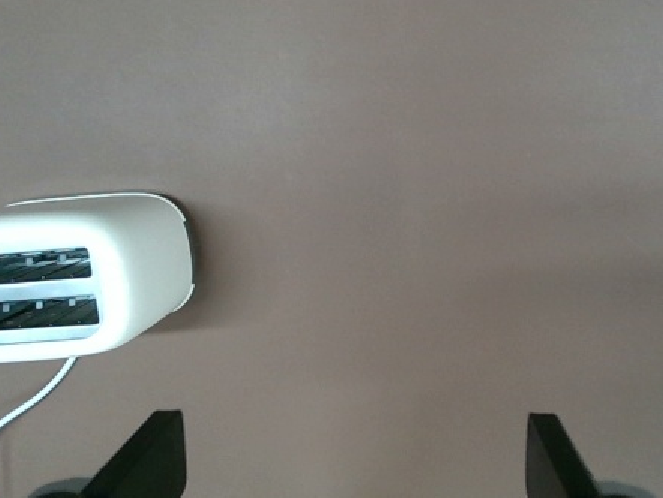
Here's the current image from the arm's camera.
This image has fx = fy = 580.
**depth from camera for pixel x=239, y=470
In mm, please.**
705mm from the camera.

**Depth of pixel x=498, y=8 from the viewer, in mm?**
About 578mm.

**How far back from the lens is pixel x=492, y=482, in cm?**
That's 67.4cm.

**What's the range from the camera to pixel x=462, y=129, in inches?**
Depth: 23.8in.

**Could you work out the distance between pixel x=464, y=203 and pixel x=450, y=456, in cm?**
29.7cm or so.

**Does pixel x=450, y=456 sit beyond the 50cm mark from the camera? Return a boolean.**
true

